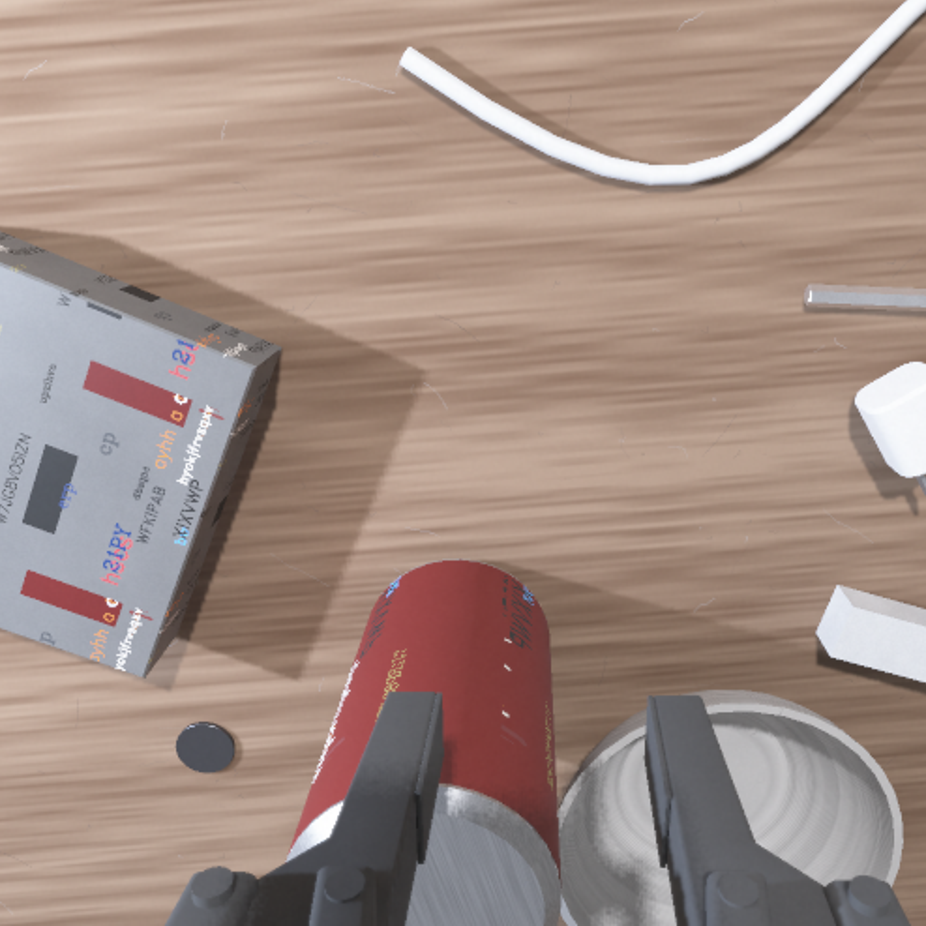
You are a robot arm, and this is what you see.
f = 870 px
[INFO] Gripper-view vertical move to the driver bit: up
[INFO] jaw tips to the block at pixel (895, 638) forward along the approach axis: 0.148 m
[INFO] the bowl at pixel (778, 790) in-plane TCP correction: right 0.088 m, down 0.147 m
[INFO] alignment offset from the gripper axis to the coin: left 0.129 m, down 0.124 m
